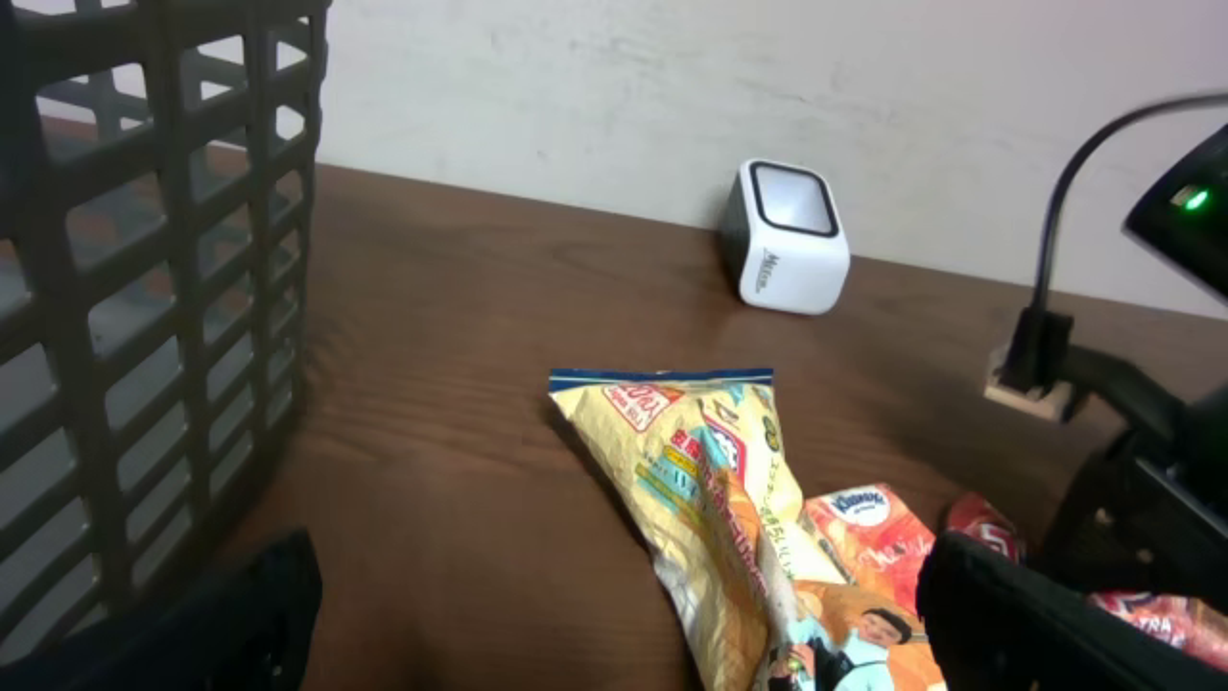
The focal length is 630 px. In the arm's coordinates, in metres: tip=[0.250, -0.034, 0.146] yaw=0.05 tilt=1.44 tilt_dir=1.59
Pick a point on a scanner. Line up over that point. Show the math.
Scanner: at (791, 235)
Going straight down, the gripper lands: below the picture
Gap right in the picture ≈ 0.162 m
Gap up in the picture ≈ 0.401 m
Picture right, in the arm's axes = (cos(yaw), sin(yaw)) = (cos(0.05), sin(0.05)) = (0.999, 0.050)
Picture up, in the arm's axes = (-sin(yaw), cos(yaw)) = (-0.050, 0.999)
Move = gap right × picture right + gap up × picture up = 0.162 × (0.999, 0.050) + 0.401 × (-0.050, 0.999) = (0.142, 0.409) m
Goal = tip + move = (0.250, -0.034) + (0.142, 0.409) = (0.392, 0.375) m
Distance to move = √(0.142² + 0.409²) = 0.433 m
Lined up before the move (within 0.02 m)? 0.433 ≥ 0.02, so no
